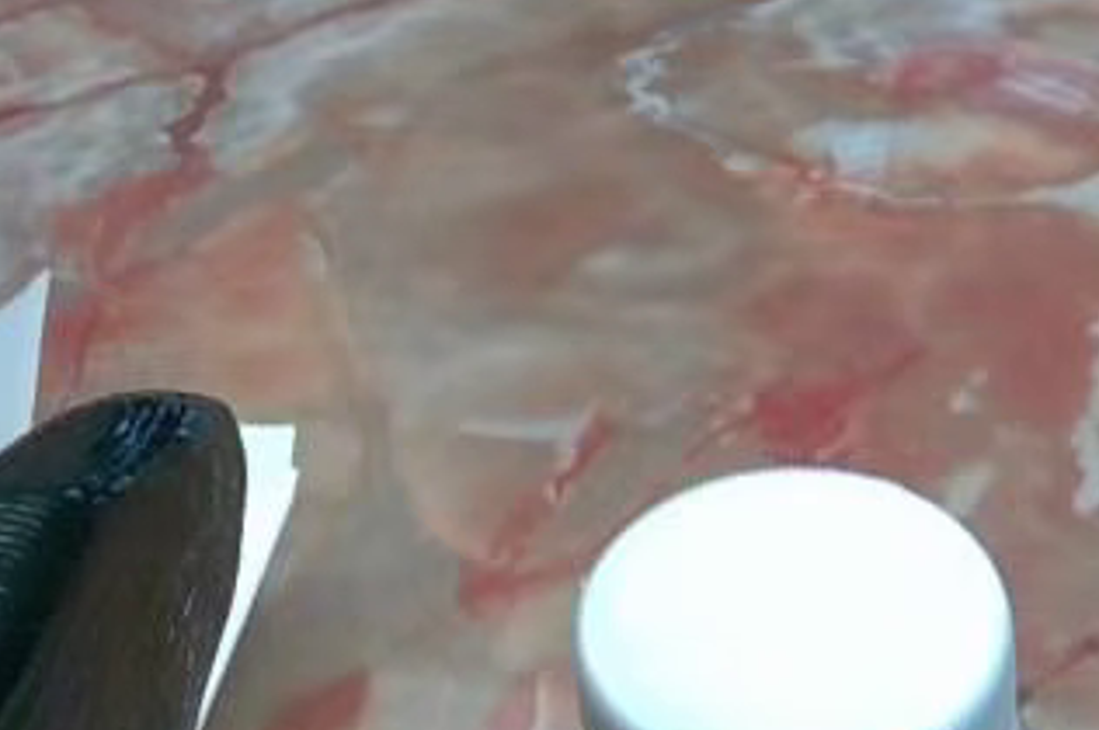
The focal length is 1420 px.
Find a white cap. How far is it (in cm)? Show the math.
Location: (798, 693)
Edge pixels: (585, 713), (1012, 691)
Span in pixels = sqrt((1012 - 585)**2 + (713 - 691)**2) = 428 px
Physical span ~ 2.6 cm
Depth = focal length * physical span / span in pixels = 1420 * 2.6 / 428 = 8.6 cm
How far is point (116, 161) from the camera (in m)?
0.52
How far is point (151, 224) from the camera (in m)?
0.47
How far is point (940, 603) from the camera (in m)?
0.09
